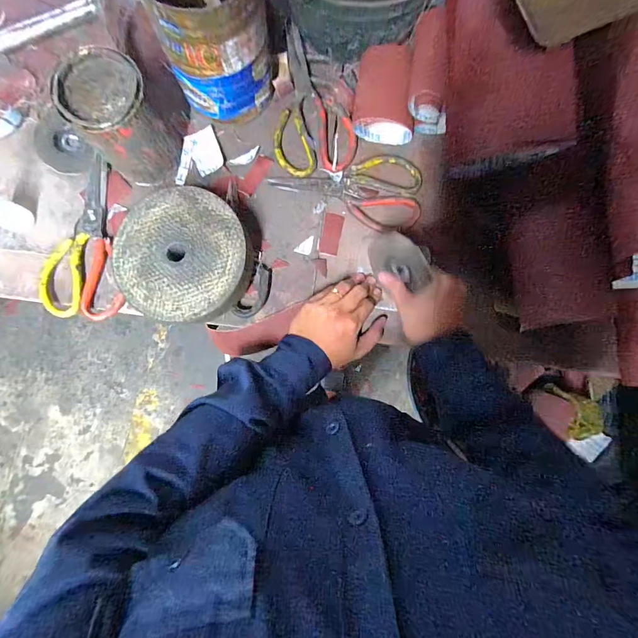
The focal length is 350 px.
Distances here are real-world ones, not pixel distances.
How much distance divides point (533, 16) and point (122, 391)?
153.1cm

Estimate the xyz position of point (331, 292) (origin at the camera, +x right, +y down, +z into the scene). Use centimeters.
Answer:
(1.6, -3.4, 44.2)

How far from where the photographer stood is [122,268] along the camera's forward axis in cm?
43.2

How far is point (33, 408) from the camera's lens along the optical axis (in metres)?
1.356

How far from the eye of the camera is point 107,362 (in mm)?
1371

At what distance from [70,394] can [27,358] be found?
0.225m

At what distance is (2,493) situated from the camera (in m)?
1.355

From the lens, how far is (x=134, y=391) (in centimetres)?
137.4

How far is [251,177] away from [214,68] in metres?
0.129

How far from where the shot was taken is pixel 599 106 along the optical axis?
368 mm

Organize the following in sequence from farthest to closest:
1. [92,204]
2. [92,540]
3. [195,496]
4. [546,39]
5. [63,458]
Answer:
[63,458], [92,204], [546,39], [195,496], [92,540]

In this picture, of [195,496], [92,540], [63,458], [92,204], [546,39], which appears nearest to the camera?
[92,540]

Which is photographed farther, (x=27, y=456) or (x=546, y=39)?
(x=27, y=456)

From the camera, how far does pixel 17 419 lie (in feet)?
4.452

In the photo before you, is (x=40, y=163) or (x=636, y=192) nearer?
(x=636, y=192)

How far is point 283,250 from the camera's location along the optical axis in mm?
482

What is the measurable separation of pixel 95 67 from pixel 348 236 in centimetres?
34.3

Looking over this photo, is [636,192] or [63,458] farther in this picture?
[63,458]

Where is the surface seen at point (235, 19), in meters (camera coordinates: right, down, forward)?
(-0.084, -0.299, 0.350)

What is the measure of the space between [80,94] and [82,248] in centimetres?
18.0

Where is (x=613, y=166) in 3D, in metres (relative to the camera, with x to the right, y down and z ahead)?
(0.312, -0.161, 0.371)

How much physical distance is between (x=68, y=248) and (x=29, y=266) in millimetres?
58

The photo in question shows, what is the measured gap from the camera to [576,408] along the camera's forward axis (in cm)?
93.5
